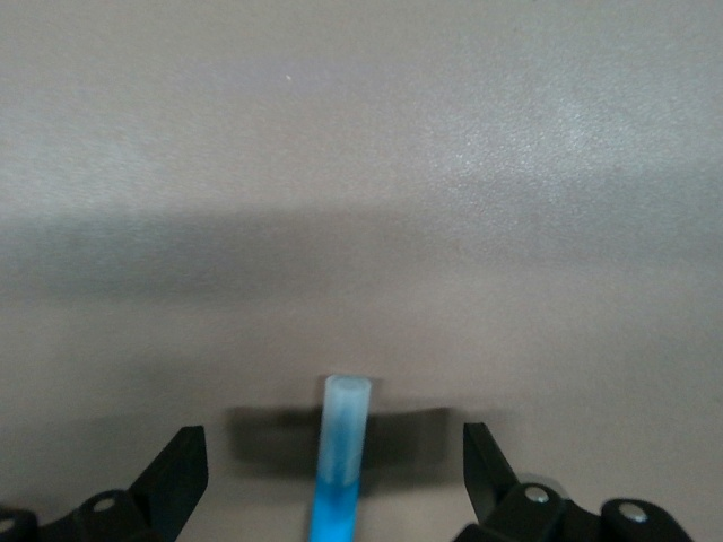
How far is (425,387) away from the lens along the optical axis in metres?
0.154

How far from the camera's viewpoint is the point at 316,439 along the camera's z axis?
0.158m

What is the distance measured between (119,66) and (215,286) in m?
0.076

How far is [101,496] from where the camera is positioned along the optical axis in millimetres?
103

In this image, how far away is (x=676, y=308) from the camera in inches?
5.87

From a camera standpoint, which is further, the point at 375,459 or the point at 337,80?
the point at 375,459

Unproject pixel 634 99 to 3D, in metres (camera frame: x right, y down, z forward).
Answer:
(0.086, -0.055, 0.138)

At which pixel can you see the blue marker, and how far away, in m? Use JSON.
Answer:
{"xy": [341, 462], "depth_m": 0.150}

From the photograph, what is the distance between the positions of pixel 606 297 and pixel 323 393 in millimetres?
103

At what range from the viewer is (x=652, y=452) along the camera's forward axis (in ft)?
0.517

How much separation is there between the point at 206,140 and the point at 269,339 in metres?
0.069

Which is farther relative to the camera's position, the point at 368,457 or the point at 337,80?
the point at 368,457

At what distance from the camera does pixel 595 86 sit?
0.453ft

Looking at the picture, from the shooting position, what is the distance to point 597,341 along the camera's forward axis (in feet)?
0.496

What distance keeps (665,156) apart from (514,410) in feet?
0.325

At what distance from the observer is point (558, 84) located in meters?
0.138

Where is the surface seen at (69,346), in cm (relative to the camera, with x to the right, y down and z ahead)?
(-10.4, 2.6, 15.3)
